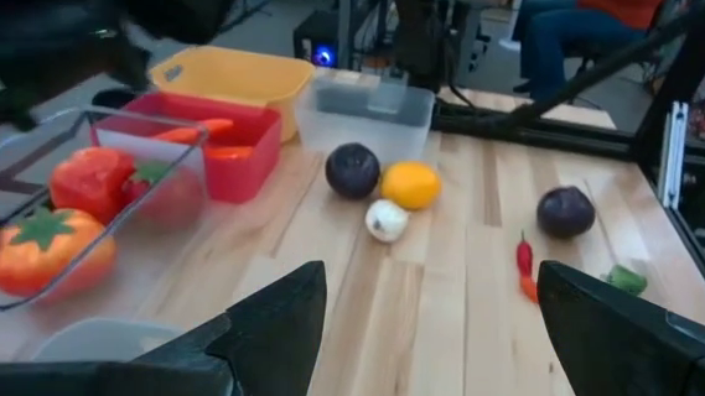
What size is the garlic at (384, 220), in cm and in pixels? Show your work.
Physical span: about 4.3 cm
Edge pixels: (367, 211), (402, 229)
Span in the image = sqrt((402 - 367)^2 + (229 - 211)^2) = 39 px
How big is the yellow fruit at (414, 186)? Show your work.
Physical span: about 7.1 cm
Edge pixels: (380, 186), (440, 186)
Span in the image = 440 - 380 = 60 px
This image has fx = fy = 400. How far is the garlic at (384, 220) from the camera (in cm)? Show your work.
Distance = focal length * physical span / span in the image = 400 * 4.3 / 39 = 44.1 cm
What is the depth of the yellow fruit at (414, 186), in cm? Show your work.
Distance = focal length * physical span / span in the image = 400 * 7.1 / 60 = 47.3 cm
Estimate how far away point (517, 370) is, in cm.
34.4
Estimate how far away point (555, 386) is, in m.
0.34
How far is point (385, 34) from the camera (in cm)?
278.0
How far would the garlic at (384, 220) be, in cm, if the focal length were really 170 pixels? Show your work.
Distance = focal length * physical span / span in the image = 170 * 4.3 / 39 = 18.7 cm
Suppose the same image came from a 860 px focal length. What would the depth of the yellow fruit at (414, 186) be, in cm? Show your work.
Distance = focal length * physical span / span in the image = 860 * 7.1 / 60 = 101.8 cm
